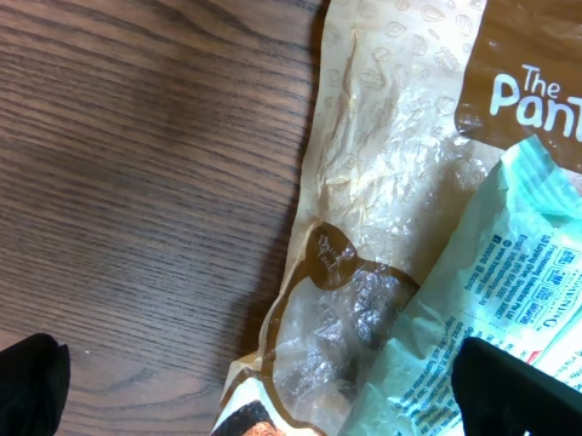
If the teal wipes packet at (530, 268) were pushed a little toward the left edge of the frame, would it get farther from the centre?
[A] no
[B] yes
A
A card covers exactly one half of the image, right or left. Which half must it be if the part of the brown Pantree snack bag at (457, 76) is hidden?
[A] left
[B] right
B
